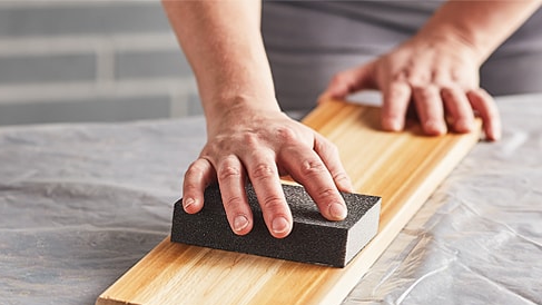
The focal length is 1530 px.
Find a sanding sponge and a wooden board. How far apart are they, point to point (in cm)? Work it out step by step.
Sanding sponge: pixel (301, 236), depth: about 93.9 cm
Wooden board: pixel (271, 282), depth: about 91.6 cm
Offset across the image: about 3.4 cm
Depth offset = 93.9 - 91.6 = 2.3 cm
Straight-line distance = sqrt(offset across the image^2 + depth offset^2) = sqrt(3.4^2 + 2.3^2) = 4.1 cm
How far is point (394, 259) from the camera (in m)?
0.987
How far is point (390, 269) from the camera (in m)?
0.971
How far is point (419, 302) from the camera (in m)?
0.920
